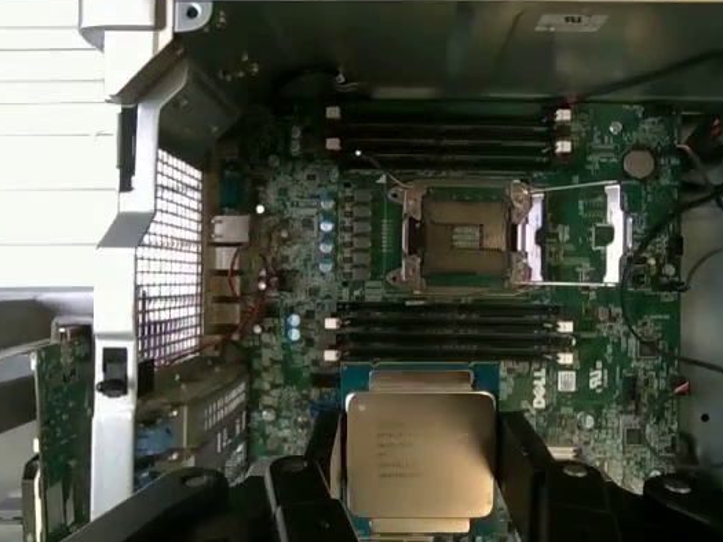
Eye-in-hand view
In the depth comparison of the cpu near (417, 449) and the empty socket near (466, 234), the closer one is the cpu.
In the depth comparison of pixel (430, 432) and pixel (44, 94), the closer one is pixel (430, 432).
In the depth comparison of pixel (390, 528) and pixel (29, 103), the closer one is pixel (390, 528).
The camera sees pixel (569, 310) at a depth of 14in.
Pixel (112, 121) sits 16in from the camera.
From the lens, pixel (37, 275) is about 16in away.
